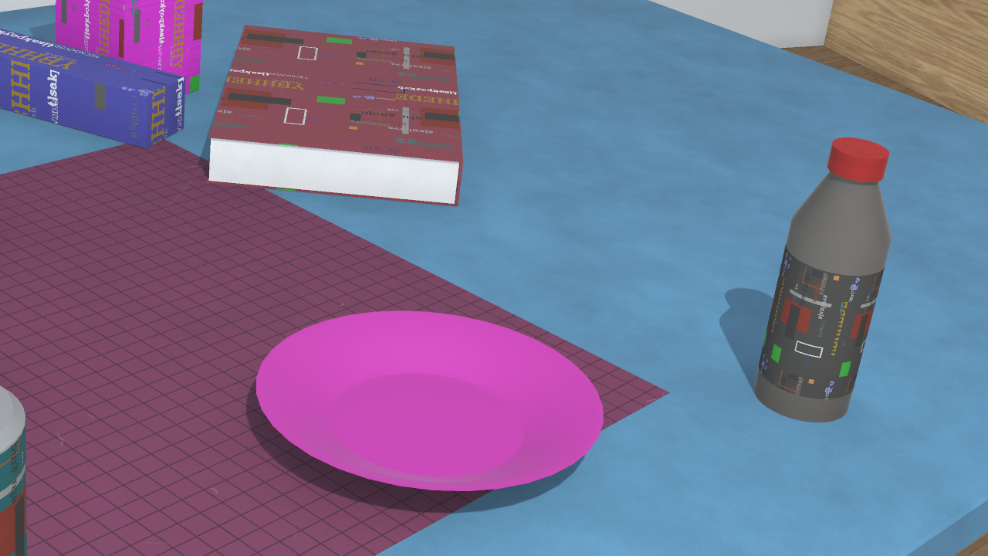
Input: What's the distance from my viewpoint to the bottle @ column 827, row 288? A rough figure will do.
Output: 83 cm
Input: What's the distance from my viewpoint to the plate @ column 429, row 401? A rough figure will do.
Output: 82 cm
Input: What's the distance from my viewpoint to the book @ column 340, row 117? A rough figure will do.
Output: 110 cm
Input: What's the distance from my viewpoint to the spot at pixel column 210, row 122? A rough figure will do.
Output: 115 cm
Input: What's the distance from my viewpoint to the spot at pixel column 453, row 345? A rough figure will do.
Output: 86 cm
